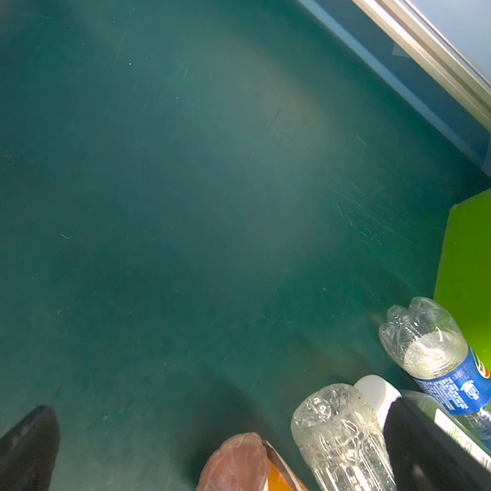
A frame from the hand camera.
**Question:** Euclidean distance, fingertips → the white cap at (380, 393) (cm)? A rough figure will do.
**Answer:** ~22 centimetres

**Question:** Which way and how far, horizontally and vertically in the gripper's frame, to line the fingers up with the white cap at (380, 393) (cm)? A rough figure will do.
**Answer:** right 13 centimetres and down 14 centimetres

